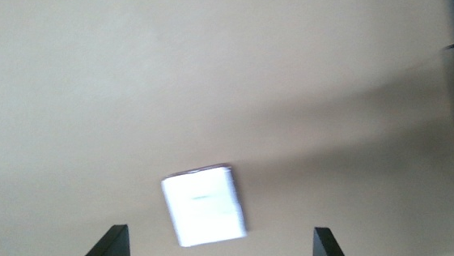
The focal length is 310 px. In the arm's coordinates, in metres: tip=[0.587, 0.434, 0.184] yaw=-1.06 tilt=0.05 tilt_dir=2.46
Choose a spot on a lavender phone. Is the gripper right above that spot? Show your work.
Lavender phone: at (204, 206)
Where the gripper would land: (241, 152)
Gap right in the image ≈ -0.043 m
Gap up in the image ≈ -0.065 m
Image right, in the arm's axes = (cos(yaw), sin(yaw)) = (cos(-1.06), sin(-1.06)) = (0.489, -0.872)
Image up, in the arm's axes = (-sin(yaw), cos(yaw)) = (0.872, 0.489)
Move = gap right * image right + gap up * image up = -0.043 * (0.489, -0.872) + (-0.065) * (0.872, 0.489) = (-0.078, 0.006) m
New position = tip + move = (0.587, 0.434) + (-0.078, 0.006) = (0.509, 0.440) m
Length of the move = sqrt((-0.078)^2 + 0.006^2) = 0.078 m
Lined up (within 0.02 m)? 0.078 >= 0.02, so no
